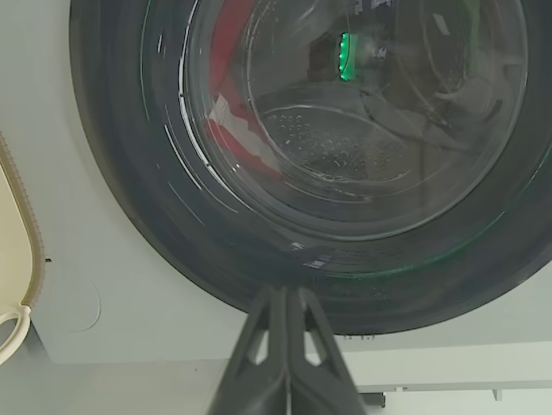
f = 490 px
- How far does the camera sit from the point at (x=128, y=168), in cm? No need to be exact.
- About 40 cm
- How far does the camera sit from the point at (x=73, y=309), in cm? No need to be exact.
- About 53 cm
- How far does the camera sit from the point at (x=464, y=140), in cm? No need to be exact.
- About 39 cm
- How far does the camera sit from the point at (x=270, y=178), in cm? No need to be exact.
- About 44 cm
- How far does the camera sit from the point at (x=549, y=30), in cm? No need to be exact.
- About 33 cm
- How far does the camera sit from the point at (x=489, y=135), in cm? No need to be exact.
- About 38 cm
